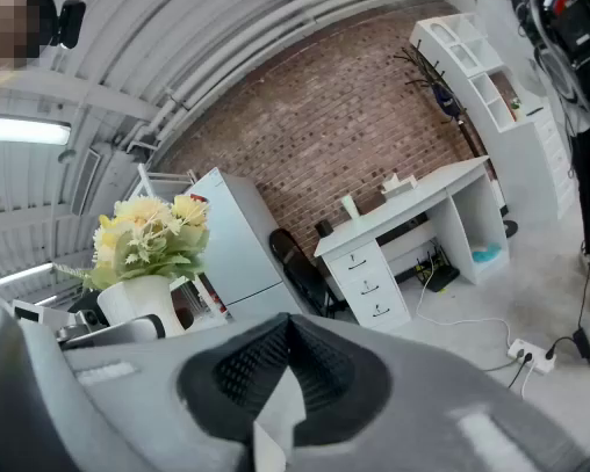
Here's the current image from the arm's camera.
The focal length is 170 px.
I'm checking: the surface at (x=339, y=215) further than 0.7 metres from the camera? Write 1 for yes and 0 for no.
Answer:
1
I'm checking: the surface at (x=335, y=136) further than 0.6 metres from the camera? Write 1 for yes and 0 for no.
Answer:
1
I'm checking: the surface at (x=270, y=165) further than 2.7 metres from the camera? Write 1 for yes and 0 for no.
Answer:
0
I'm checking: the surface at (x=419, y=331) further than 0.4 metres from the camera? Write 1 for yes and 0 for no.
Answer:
1
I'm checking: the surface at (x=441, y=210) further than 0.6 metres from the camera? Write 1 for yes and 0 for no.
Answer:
1
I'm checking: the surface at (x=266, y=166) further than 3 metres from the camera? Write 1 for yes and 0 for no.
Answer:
0
